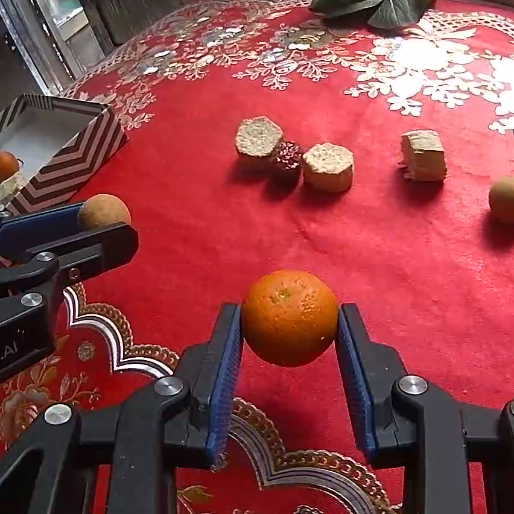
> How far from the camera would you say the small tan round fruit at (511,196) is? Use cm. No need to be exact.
Somewhere near 16 cm.
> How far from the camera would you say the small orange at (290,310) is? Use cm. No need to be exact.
Somewhere near 11 cm.
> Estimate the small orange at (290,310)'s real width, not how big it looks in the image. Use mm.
Around 30 mm across.
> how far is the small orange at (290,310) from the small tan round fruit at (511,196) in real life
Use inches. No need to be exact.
Roughly 5 in in a straight line.
